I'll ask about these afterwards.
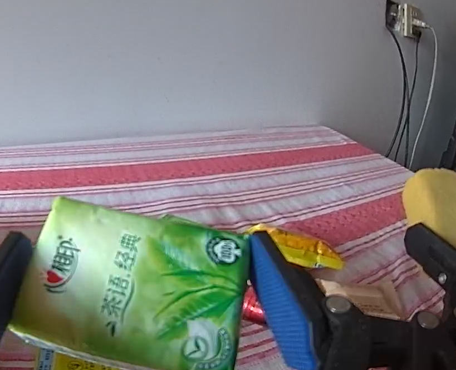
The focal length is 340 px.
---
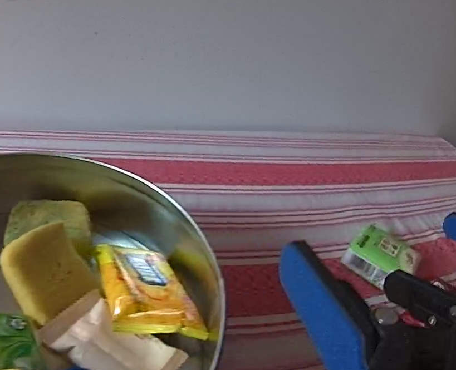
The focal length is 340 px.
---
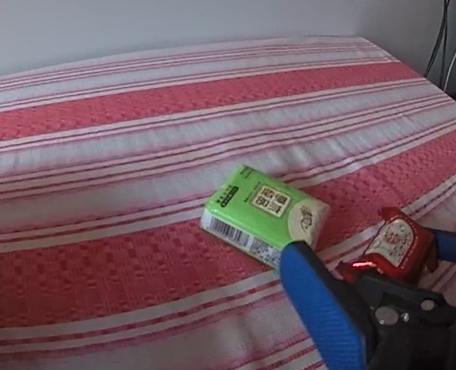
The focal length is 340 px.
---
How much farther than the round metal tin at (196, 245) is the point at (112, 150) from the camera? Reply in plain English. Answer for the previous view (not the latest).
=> The point at (112, 150) sits 19.4 cm further back.
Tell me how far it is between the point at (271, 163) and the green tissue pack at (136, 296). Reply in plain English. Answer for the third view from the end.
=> Roughly 38.7 cm.
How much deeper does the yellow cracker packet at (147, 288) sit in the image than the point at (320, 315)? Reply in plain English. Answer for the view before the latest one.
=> Looks like 10.1 cm.
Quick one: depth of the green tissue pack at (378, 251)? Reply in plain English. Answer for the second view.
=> Roughly 27.1 cm from the viewpoint.
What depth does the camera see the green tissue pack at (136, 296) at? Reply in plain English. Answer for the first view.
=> Approximately 9.2 cm.
